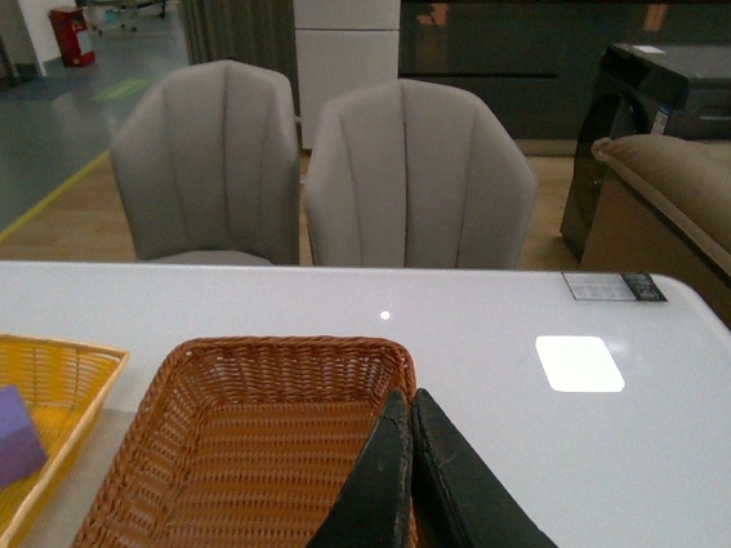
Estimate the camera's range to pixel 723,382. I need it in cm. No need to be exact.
Its depth is about 61 centimeters.

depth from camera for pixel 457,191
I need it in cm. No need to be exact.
Estimated at 103 centimeters.

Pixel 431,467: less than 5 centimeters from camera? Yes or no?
no

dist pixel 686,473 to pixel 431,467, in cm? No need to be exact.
Estimated: 55 centimeters.

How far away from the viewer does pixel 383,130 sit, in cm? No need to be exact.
Depth: 100 centimeters.

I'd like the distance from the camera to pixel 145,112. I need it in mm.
Looks like 1138 millimeters.

